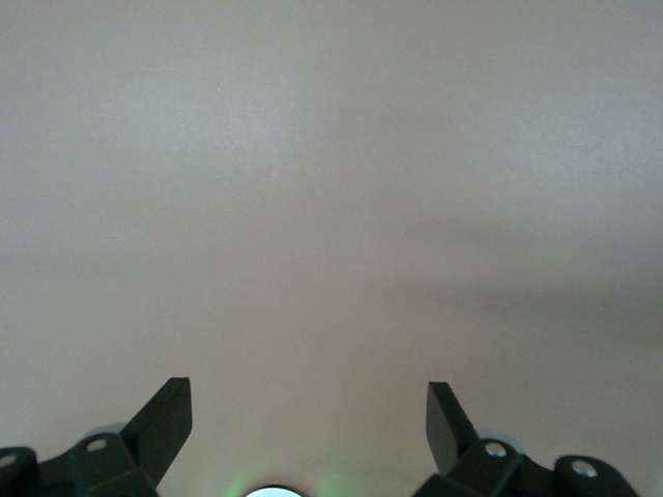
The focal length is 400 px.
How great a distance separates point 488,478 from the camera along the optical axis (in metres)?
0.093

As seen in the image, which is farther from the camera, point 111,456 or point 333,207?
point 333,207

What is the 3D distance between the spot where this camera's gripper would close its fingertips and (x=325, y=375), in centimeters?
48.7

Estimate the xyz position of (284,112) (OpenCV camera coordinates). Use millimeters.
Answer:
(-70, -196, 559)

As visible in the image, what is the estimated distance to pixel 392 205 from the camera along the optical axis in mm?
578

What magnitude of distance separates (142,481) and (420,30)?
0.586 meters

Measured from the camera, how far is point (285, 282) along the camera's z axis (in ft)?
1.990

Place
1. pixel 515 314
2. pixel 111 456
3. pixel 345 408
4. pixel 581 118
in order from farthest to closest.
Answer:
pixel 345 408 > pixel 515 314 > pixel 581 118 > pixel 111 456

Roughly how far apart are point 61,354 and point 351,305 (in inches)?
18.81

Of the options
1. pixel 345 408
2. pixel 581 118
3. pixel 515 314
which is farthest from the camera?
pixel 345 408

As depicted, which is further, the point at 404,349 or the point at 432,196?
the point at 404,349

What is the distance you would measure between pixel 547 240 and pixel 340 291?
0.310 meters

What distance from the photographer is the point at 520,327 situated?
1.985ft

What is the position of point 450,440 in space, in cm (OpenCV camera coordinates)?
(3.5, 5.7, 12.1)

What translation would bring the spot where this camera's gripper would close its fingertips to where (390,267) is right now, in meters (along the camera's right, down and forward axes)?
(0.092, -0.041, 0.431)

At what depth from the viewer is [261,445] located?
2.176ft

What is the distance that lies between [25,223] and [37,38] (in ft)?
0.864

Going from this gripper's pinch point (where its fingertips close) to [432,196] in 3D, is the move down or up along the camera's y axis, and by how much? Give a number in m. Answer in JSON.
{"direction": "up", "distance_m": 0.143}

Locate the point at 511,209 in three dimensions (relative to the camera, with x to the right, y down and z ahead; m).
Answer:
(0.252, -0.062, 0.572)

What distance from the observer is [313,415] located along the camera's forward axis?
0.648 metres

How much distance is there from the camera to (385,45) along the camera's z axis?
21.12 inches

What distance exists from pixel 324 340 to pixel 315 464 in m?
0.223

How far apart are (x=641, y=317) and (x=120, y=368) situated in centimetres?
81.2

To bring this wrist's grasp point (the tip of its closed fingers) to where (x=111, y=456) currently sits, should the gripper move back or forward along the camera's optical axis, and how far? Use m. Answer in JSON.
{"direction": "back", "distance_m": 0.065}

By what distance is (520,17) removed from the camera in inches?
20.59

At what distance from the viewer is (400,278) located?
1.961ft

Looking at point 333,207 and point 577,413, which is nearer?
point 333,207
